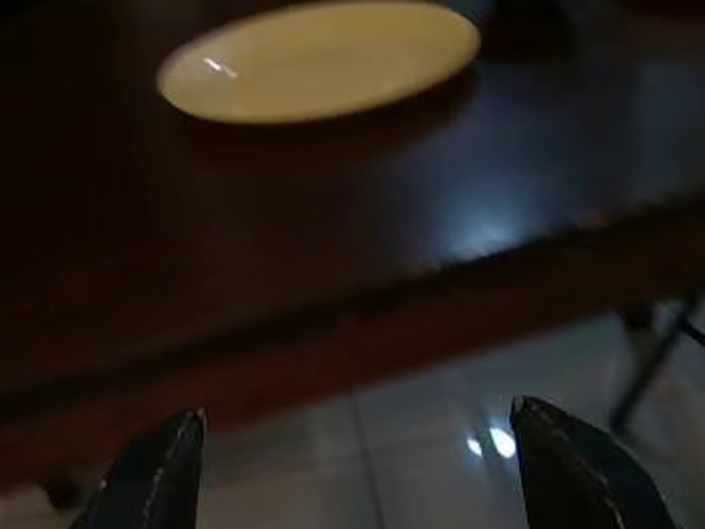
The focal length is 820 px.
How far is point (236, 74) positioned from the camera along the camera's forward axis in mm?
581

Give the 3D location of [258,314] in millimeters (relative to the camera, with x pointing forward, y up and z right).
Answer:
(333, -20, -38)

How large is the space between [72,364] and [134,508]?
0.858 feet

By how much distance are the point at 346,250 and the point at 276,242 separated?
0.037 meters

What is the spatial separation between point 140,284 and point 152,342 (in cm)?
4.8

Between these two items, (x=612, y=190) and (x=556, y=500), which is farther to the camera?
(x=612, y=190)

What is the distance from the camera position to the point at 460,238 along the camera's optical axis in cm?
35.9

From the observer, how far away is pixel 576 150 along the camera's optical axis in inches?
16.37

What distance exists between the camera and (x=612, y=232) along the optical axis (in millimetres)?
358

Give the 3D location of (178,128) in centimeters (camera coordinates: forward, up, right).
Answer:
(51.2, 8.4, -10.8)

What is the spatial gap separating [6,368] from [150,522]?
0.279 m

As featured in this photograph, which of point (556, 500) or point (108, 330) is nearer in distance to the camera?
point (556, 500)

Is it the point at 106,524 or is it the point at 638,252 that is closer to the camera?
the point at 106,524

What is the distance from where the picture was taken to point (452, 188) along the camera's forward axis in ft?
1.317

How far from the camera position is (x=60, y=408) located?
32.3cm

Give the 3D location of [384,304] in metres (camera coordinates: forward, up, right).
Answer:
(0.343, -0.017, 0.013)

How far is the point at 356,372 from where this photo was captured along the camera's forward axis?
35.7 cm

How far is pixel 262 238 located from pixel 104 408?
10.9 centimetres

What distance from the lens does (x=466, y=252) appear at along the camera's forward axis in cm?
34.9

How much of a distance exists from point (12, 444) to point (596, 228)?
0.260m

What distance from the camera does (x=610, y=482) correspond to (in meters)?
0.086
